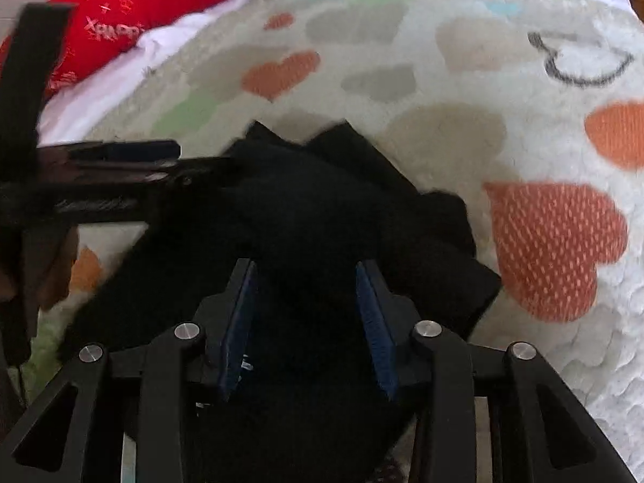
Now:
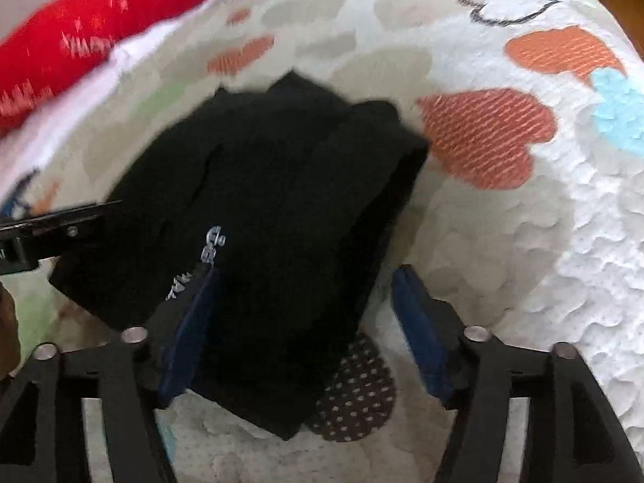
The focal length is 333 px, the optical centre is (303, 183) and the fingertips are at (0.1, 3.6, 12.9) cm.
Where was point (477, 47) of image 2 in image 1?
[554, 118]
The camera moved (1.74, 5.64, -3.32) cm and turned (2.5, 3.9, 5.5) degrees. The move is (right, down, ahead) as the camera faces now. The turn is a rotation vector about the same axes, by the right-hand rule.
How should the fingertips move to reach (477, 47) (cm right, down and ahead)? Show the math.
In image 1: (554, 118)
Lens distortion: too large to triangulate
Depth ≈ 22.7 cm
Right of the camera ≈ 14.2 cm
Down from the camera ≈ -11.0 cm
From the fingertips = (right, down, depth) - fingertips = (14.2, -11.0, 22.7) - (0.1, 3.6, 12.9) = (14.1, -14.6, 9.8) cm
Between the fingers? no
